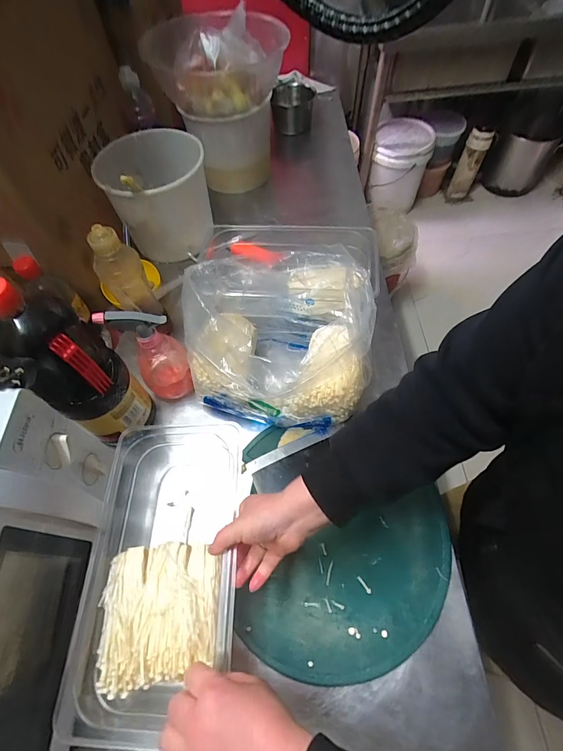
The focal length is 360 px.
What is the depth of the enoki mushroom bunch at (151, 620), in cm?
40.0
